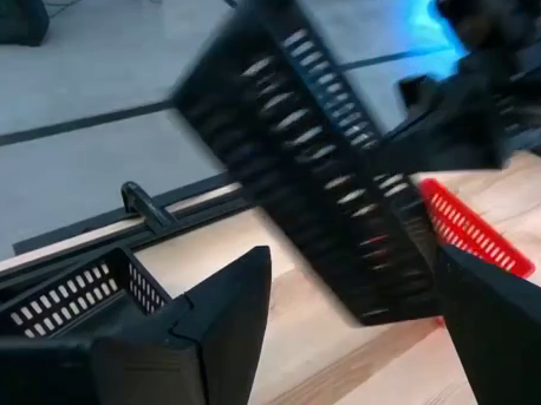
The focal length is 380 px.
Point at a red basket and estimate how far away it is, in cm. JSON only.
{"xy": [463, 229], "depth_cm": 44.5}
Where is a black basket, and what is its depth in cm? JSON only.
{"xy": [267, 102], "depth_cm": 14.3}
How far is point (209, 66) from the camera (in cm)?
13.8
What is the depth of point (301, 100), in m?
0.142
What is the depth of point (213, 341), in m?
0.064
